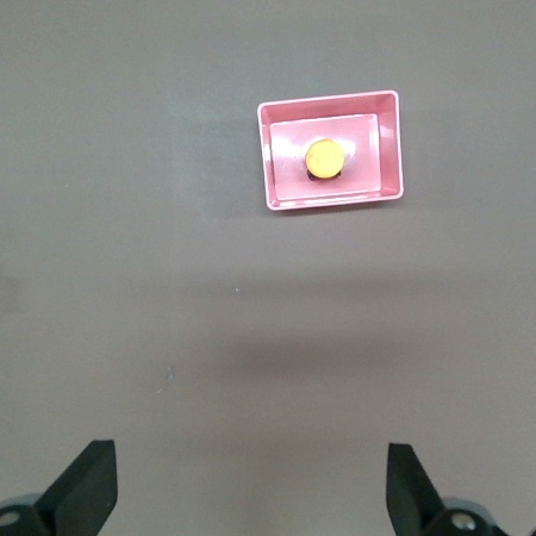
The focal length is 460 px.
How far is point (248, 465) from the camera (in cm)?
60.7
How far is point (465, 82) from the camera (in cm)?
52.8
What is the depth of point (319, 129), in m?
0.54
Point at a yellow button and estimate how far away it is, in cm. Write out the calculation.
Position in the image: (324, 157)
Opposite edges: (325, 138), (325, 179)
Apparent size = 179 - 138 = 41 px
True size ≈ 4.0 cm
Distance = focal length × true size / apparent size = 460 × 4.0 / 41 = 44.9 cm
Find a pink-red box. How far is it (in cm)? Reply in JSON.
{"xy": [329, 100], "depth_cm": 47.3}
